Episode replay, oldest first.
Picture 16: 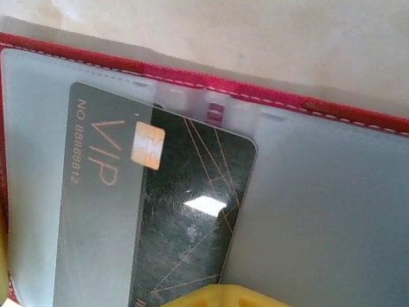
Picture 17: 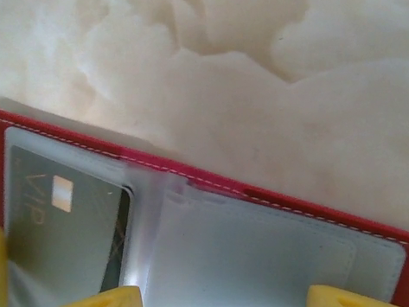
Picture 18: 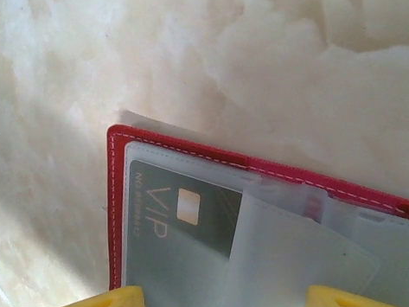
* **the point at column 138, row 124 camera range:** 5.1 inches
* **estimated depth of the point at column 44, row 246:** 7.4 inches
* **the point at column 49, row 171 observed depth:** 6.7 inches
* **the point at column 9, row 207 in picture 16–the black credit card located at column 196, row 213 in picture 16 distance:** 2.9 inches
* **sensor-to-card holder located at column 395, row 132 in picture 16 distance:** 2.8 inches
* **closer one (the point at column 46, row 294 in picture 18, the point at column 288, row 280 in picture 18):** the point at column 288, row 280 in picture 18
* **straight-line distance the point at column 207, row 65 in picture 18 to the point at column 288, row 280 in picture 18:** 2.7 inches
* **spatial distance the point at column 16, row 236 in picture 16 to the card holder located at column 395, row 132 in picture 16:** 4.9 inches
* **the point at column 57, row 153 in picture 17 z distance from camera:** 4.6 inches
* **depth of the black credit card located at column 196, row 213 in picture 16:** 3.6 inches
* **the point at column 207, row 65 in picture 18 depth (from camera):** 4.3 inches
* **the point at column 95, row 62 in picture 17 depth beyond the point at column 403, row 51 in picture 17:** 1.4 inches
